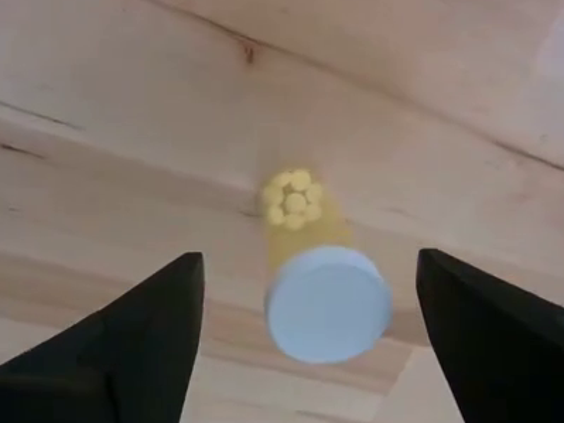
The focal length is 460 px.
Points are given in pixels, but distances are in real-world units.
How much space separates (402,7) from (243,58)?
0.162ft

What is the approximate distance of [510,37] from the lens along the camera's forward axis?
14.0cm

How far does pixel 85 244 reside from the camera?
161 millimetres

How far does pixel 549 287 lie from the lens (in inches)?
7.27

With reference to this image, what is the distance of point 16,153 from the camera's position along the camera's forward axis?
0.473 feet

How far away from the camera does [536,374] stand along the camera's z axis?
0.072m

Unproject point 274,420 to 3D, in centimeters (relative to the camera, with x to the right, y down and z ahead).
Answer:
(-0.3, 9.2, 20.5)

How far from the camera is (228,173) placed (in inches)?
6.00

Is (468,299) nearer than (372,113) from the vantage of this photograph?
Yes

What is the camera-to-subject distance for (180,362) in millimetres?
89

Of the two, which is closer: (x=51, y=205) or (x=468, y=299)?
(x=468, y=299)

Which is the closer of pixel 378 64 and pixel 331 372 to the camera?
pixel 378 64

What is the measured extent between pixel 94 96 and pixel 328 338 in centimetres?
10.0

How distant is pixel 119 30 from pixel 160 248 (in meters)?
0.073

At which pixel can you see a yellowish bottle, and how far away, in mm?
[322, 310], 94 mm

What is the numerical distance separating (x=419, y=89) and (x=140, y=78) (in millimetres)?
87

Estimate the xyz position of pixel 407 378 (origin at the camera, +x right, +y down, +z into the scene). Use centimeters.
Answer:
(5.4, 7.2, 20.0)

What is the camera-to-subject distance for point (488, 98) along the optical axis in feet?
0.487
